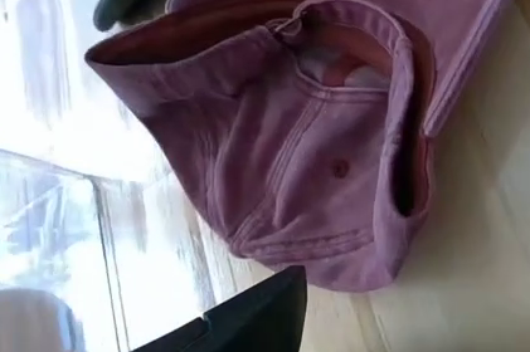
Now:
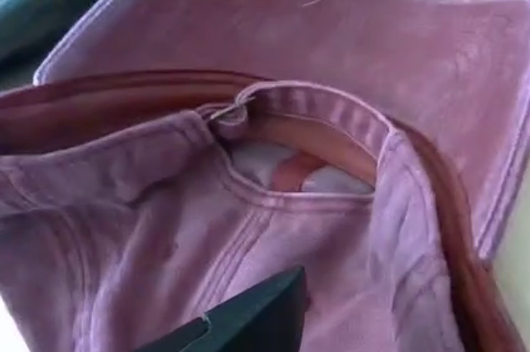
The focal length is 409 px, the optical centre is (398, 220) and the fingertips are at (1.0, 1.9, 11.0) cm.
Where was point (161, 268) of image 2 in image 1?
[253, 141]
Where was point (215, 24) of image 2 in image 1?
out of view
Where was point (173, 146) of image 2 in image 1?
[251, 53]
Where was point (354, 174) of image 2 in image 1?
[383, 71]
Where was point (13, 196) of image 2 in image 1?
[163, 90]
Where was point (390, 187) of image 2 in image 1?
[395, 83]
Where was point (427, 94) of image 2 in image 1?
[438, 1]
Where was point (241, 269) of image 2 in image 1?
[300, 143]
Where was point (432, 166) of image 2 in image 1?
[419, 66]
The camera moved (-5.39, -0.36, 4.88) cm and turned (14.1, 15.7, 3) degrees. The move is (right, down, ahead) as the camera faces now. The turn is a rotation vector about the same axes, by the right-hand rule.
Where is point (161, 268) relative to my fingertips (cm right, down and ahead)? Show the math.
In image 1: (253, 141)
Lens distortion: small
Corrected for the turn = (253, 141) rotated by (-14.1, -15.7, -3) degrees = (111, 251)
Parallax in x = 111 - 161 = -50 px
Pixels from centre = 111 - 398 = -287 px
Depth = (focal length * move right - pixels from centre * move ahead) / parallax = (409 * (-5.39) - (-287) * 4.88) / (-50) = (-2204.51 - (-1400.56)) / (-50) = -803.95 / (-50) = 16.1 cm
Right of the camera = (x - centre x) * depth / focal length = (161 - 398) * 16.1 / 409 = -9.3 cm
Down from the camera = (y - centre y) * depth / focal length = (268 - 220) * 16.1 / 409 = 1.9 cm
Offset = (right, down, depth) - fingertips = (-9.3, 1.9, 16.1) - (1.0, 1.9, 11.0) = (-10.3, 0.0, 5.1) cm
Between the fingers? no
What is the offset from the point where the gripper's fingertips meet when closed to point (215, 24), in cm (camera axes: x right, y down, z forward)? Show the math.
In image 1: out of view, so can't triangulate
Depth by eye ~ 16.6 cm
Right of the camera ~ -7.5 cm
Down from the camera ~ -8.1 cm
Offset = (right, down, depth) - fingertips = (-7.5, -8.1, 16.6) - (1.0, 1.9, 11.0) = (-8.5, -10.0, 5.6) cm
Between the fingers? no
